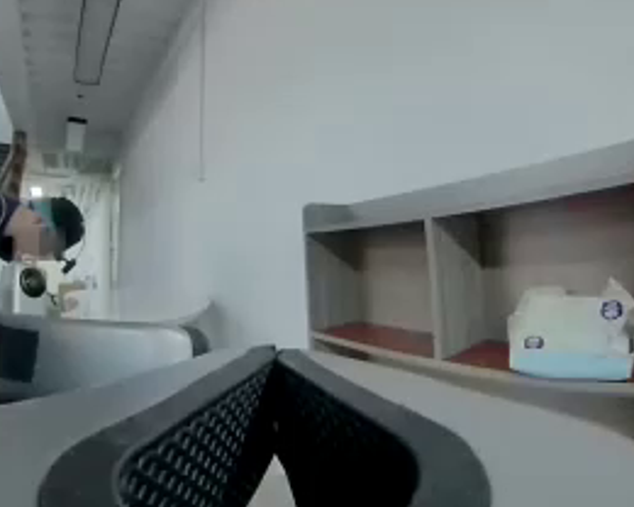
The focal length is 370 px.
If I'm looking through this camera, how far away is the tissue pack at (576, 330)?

Approximately 38.5 cm.

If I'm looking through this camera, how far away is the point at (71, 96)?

Approximately 259.7 cm.

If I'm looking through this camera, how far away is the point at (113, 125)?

Approximately 325.8 cm.

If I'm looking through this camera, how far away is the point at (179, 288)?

Approximately 189.5 cm.

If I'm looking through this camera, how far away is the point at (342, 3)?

Approximately 81.2 cm.

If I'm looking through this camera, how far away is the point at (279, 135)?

Approximately 108.3 cm.

